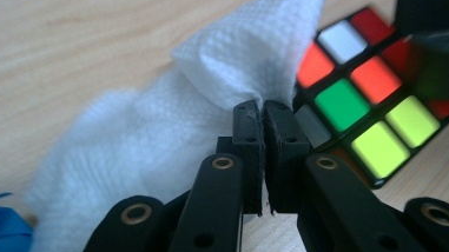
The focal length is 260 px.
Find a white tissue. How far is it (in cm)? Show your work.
Location: (162, 132)
Edge pixels: (35, 215), (315, 29)
Size in the image = √((315 - 35)² + (215 - 29)²) = 336 px
True size ≈ 13.8 cm
Distance = focal length × true size / size in the image = 260 × 13.8 / 336 = 10.7 cm
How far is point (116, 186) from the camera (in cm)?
10.7
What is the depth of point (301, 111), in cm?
8.5
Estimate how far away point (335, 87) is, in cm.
9.0
